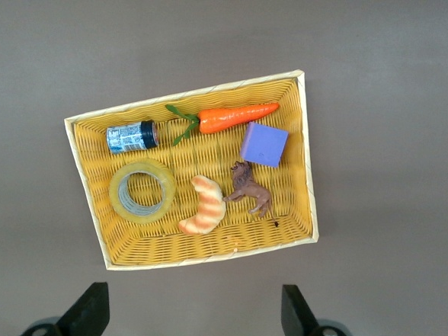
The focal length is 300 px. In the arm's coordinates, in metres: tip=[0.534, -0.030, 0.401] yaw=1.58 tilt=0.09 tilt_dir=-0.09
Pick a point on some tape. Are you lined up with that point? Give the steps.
Tape: pixel (132, 211)
Spot straight below the gripper: (211, 173)
Gap right in the picture: about -0.142 m
Gap up in the picture: about -0.064 m
Picture right, in the arm's axes = (cos(yaw), sin(yaw)) = (cos(1.58), sin(1.58)) = (-0.009, 1.000)
Picture up, in the arm's axes = (-sin(yaw), cos(yaw)) = (-1.000, -0.009)
Move = gap right * picture right + gap up * picture up = -0.142 * (-0.009, 1.000) + (-0.064) * (-1.000, -0.009) = (0.065, -0.141) m
New position = tip + move = (0.534, -0.030) + (0.065, -0.141) = (0.599, -0.171) m
Length of the move = sqrt(0.065^2 + (-0.141)^2) = 0.155 m
Lined up (within 0.02 m)? 0.155 >= 0.02, so no
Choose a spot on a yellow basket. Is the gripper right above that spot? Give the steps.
Yellow basket: pixel (132, 247)
Spot straight below the gripper: (211, 173)
Gap right in the picture: about -0.150 m
Gap up in the picture: about -0.137 m
Picture right, in the arm's axes = (cos(yaw), sin(yaw)) = (cos(1.58), sin(1.58)) = (-0.009, 1.000)
Picture up, in the arm's axes = (-sin(yaw), cos(yaw)) = (-1.000, -0.009)
Move = gap right * picture right + gap up * picture up = -0.150 * (-0.009, 1.000) + (-0.137) * (-1.000, -0.009) = (0.138, -0.149) m
New position = tip + move = (0.534, -0.030) + (0.138, -0.149) = (0.672, -0.179) m
Length of the move = sqrt(0.138^2 + (-0.149)^2) = 0.203 m
Lined up (within 0.02 m)? 0.203 >= 0.02, so no
